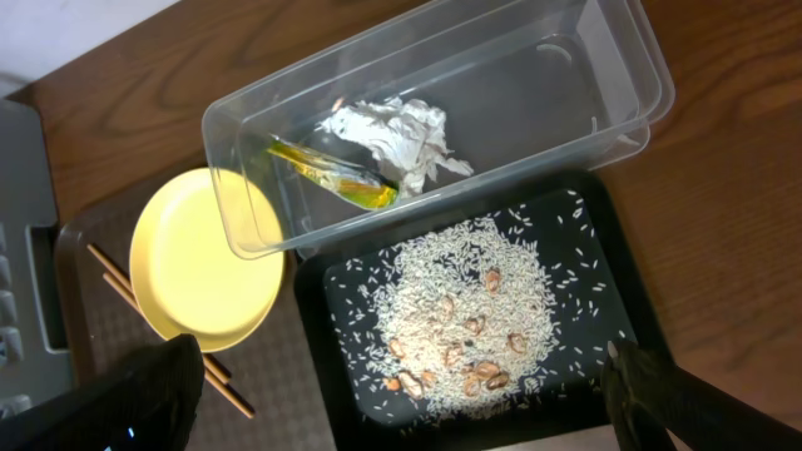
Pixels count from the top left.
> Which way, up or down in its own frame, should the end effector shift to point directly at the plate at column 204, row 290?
down
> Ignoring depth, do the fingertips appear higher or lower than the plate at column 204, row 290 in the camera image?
lower
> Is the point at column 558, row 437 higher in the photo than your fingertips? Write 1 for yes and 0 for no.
0
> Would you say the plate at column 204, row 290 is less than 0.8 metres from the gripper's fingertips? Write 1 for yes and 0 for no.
1
